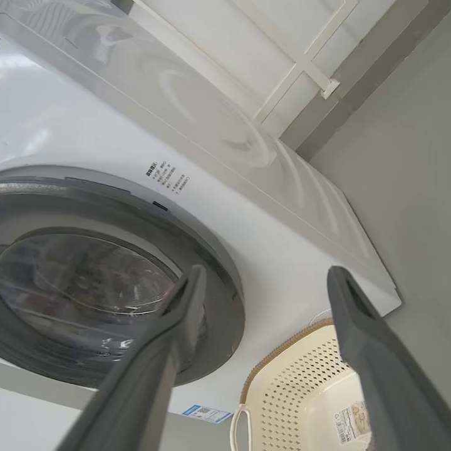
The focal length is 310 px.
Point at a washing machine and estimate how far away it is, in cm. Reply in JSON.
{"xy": [69, 174], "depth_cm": 37.3}
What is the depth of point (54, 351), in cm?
57.1
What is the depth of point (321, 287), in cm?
50.5
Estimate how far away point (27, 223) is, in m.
0.394
